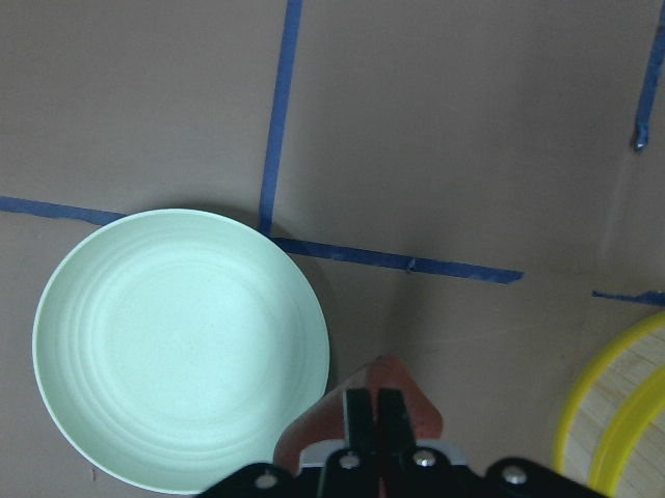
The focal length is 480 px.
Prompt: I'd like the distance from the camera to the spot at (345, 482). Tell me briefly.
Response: About 107 mm.

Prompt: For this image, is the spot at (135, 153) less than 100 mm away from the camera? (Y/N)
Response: N

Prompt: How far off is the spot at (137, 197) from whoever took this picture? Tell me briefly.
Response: Its depth is about 334 mm.

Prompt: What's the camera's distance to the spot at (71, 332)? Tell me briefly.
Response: About 332 mm.

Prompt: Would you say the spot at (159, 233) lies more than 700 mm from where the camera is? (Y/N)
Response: N

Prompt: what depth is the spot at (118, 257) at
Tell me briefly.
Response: 328 mm from the camera.

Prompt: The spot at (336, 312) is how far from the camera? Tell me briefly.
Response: The spot at (336, 312) sits about 345 mm away.

